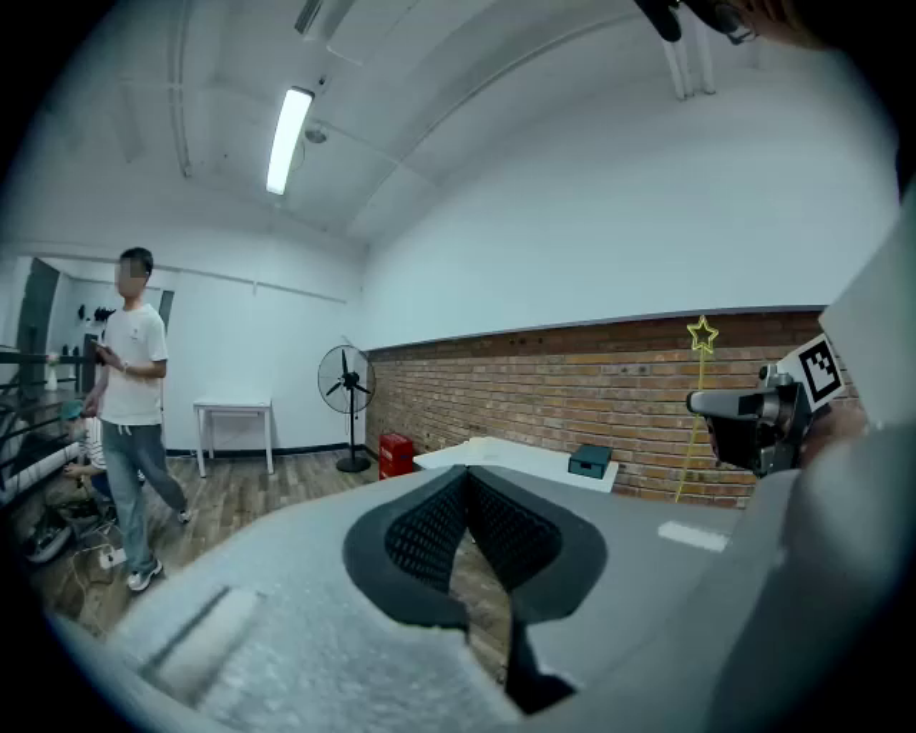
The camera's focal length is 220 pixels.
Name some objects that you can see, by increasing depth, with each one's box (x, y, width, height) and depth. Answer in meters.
dark green box: [568, 445, 43, 35], 0.760 m
small white table: [414, 437, 204, 55], 0.907 m
red toolbox: [379, 434, 35, 46], 1.771 m
black pedestal fan: [318, 345, 57, 127], 2.272 m

